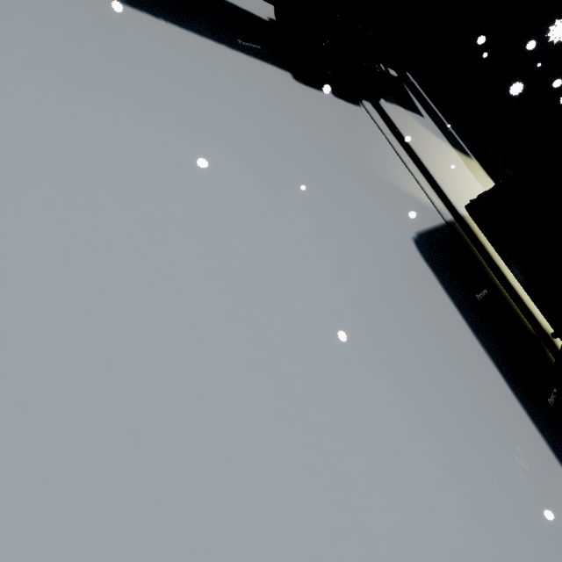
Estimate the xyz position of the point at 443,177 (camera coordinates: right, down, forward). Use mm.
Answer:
(4626, -2946, 8023)

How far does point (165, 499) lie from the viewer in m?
2.44

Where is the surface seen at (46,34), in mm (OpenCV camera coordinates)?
(-3338, -3513, 4008)

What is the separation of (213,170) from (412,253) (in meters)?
4.33

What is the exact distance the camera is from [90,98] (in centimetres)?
388

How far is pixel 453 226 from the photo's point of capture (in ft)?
24.2

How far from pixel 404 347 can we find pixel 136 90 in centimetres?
587

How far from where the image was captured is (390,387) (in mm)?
4113

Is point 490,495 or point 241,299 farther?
point 490,495

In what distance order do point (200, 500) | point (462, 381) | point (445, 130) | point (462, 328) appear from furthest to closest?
point (445, 130) → point (462, 328) → point (462, 381) → point (200, 500)

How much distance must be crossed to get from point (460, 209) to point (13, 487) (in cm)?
934

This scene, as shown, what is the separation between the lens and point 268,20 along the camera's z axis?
7.77 m

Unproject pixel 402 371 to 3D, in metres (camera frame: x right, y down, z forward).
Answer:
(1.90, 1.42, 4.38)

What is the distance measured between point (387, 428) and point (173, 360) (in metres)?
2.95

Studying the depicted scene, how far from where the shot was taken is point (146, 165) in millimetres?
3832

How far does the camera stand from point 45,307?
2.62 metres

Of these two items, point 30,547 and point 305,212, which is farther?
point 305,212

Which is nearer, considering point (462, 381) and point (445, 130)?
point (462, 381)

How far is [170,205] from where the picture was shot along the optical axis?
3729 millimetres

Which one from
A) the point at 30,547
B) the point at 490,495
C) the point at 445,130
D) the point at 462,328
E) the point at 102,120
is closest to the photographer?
the point at 30,547

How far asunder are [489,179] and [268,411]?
37.5 feet

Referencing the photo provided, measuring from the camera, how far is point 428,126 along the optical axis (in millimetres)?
9422

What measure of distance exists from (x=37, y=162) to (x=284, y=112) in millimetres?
4682
